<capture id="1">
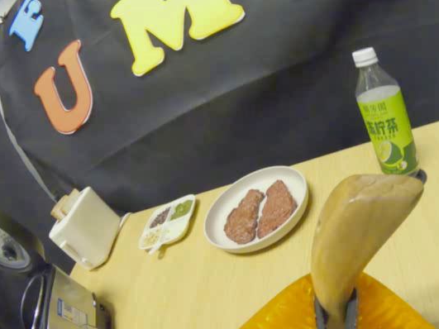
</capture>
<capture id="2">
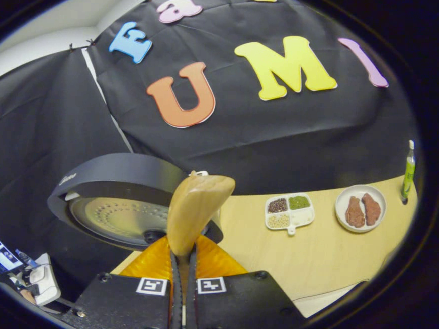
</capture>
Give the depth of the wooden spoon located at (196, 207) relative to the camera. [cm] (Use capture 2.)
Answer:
8.8 cm.
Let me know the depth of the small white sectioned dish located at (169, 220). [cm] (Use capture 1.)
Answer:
60.4 cm.
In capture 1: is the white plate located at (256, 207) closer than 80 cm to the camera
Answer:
Yes.
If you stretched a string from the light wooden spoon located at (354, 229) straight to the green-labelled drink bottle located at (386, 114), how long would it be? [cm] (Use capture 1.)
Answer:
25.0 cm.
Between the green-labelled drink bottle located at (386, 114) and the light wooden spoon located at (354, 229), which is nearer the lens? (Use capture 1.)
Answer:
The light wooden spoon.
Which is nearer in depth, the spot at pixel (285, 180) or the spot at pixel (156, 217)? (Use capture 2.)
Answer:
The spot at pixel (156, 217).
